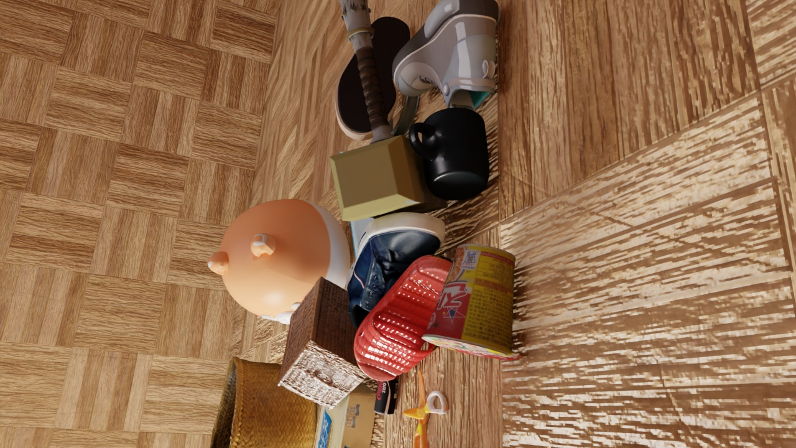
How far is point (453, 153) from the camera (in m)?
0.692
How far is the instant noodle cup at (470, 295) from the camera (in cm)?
63.6
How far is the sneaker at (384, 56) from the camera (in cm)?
107.4
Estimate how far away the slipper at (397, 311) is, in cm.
78.2
